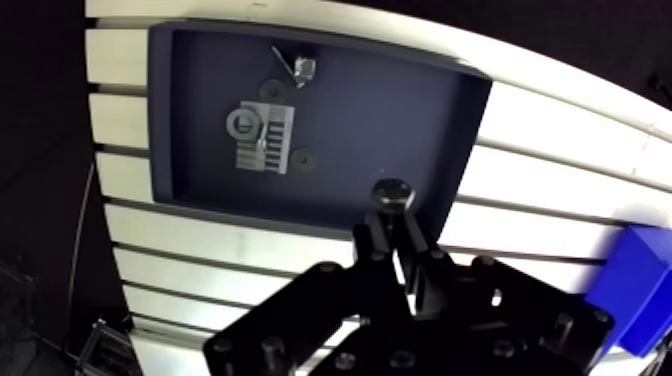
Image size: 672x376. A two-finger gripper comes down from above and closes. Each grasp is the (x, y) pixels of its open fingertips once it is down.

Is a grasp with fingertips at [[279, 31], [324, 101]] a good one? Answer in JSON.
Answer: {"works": false, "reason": "blocked"}

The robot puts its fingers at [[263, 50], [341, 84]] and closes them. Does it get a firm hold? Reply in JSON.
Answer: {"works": true}

